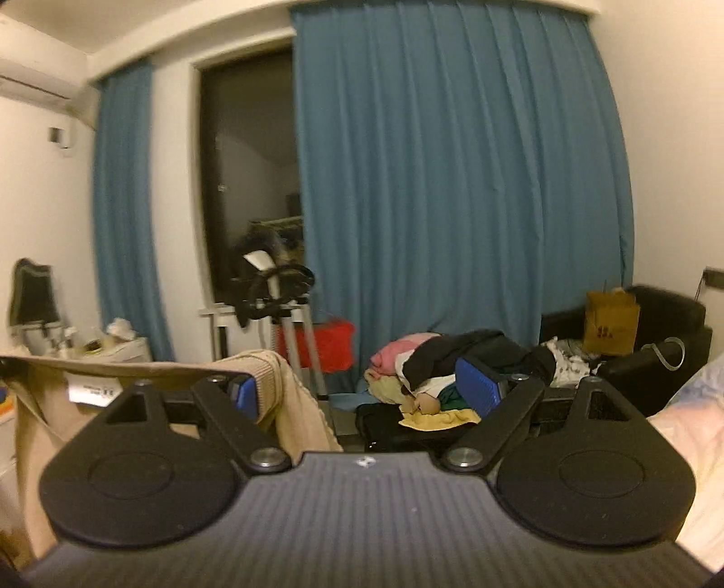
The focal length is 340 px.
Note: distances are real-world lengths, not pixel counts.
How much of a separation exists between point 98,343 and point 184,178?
1.05m

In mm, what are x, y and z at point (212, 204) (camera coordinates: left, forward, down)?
(910, 1781, -469)

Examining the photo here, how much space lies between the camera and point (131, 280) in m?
1.63

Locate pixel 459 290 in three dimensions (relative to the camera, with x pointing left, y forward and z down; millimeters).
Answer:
(-429, 1550, 29)

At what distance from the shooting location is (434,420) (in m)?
1.11

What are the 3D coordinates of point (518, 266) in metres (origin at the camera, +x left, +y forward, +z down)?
(-0.734, 1.524, -0.089)

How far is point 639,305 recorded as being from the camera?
1.18m

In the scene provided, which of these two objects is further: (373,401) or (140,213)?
(140,213)

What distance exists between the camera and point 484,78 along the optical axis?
1.38 metres

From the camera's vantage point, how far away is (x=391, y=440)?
1055 millimetres

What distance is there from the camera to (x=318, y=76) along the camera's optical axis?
1.39 m

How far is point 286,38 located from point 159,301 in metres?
1.68

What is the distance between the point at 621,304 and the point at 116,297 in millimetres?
2721

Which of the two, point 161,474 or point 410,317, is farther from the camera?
point 410,317

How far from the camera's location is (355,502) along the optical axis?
47mm

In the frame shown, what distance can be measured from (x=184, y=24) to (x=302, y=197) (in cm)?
140.7

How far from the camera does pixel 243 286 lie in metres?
1.76

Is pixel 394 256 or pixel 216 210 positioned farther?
pixel 216 210

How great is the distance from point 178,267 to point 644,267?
265.1 cm

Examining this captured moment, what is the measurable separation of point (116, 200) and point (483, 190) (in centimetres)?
204.9

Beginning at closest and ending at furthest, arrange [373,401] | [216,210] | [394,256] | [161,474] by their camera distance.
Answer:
[161,474]
[373,401]
[394,256]
[216,210]

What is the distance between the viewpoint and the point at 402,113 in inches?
56.38

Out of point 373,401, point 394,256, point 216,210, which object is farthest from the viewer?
point 216,210
